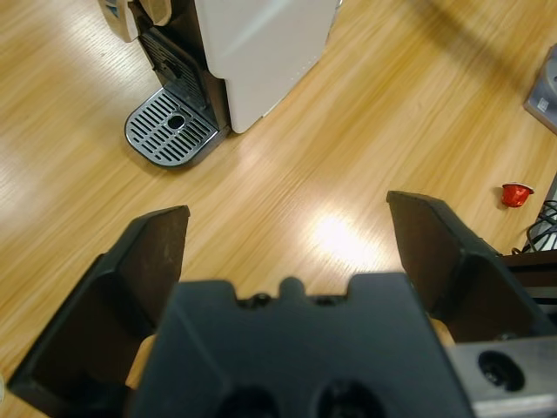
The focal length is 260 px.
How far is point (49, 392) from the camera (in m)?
0.05
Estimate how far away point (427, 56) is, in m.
0.40
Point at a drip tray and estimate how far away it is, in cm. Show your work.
Position in the image: (167, 132)
Endpoints: (136, 110), (204, 156)
Size in the image = sqrt((204 - 136)^2 + (156 - 110)^2) = 82 px
Actual size ≈ 8.8 cm
Depth = focal length * actual size / size in the image = 260 * 8.8 / 82 = 27.9 cm
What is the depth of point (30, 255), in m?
0.26
